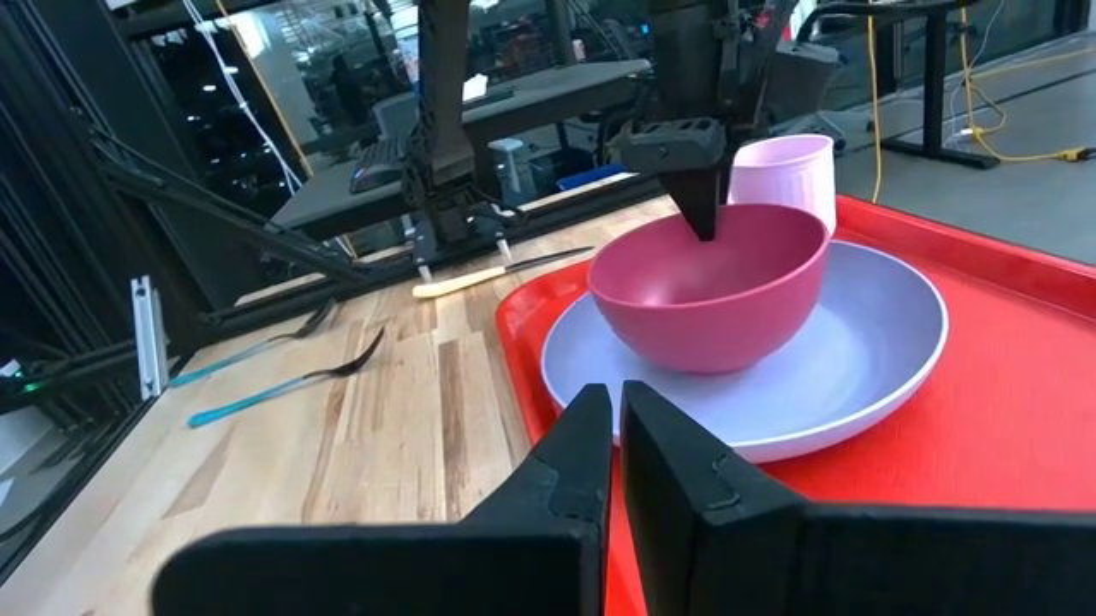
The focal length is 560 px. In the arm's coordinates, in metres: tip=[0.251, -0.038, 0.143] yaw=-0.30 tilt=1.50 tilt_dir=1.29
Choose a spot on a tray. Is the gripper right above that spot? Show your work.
Tray: at (987, 442)
Where the gripper would land: below the picture
Error right in the picture ≈ 0.162 m
Error up in the picture ≈ 0.129 m
Picture right, in the arm's axes = (cos(yaw), sin(yaw)) = (cos(-0.30), sin(-0.30)) = (0.955, -0.296)
Picture up, in the arm's axes = (-sin(yaw), cos(yaw)) = (0.296, 0.955)
Move = error right · picture right + error up · picture up = 0.162 · (0.955, -0.296) + 0.129 · (0.296, 0.955) = (0.193, 0.075) m
Goal = tip + move = (0.251, -0.038) + (0.193, 0.075) = (0.444, 0.037) m
Distance to move = √(0.193² + 0.075²) = 0.207 m
Lined up (within 0.02 m)? 0.207 ≥ 0.02, so no
